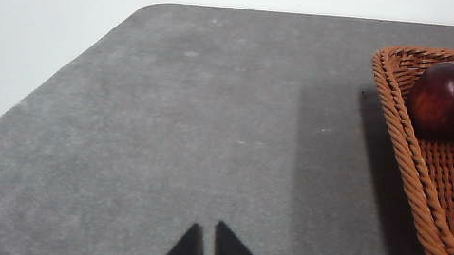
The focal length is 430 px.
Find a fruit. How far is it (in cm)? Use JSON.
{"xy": [450, 98], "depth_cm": 33.5}
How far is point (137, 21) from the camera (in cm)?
71.2
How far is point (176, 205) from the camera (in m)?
0.305
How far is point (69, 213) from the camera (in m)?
0.295
